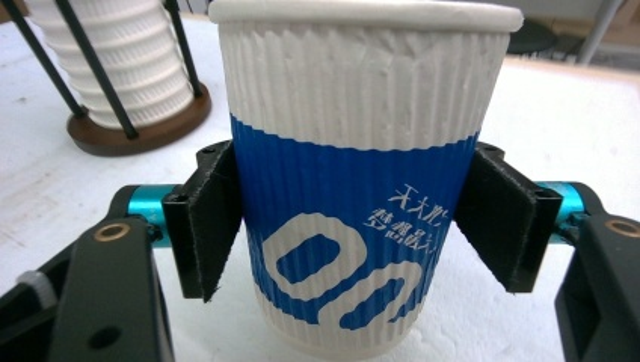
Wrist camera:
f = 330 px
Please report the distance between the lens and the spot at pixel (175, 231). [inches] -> 2.8 in
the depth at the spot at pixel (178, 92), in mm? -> 245 mm
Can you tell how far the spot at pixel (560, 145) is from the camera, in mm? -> 220 mm
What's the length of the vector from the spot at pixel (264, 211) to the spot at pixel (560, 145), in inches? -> 9.0 in
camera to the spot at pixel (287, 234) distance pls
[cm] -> 7.6 cm
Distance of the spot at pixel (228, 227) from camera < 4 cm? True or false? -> false
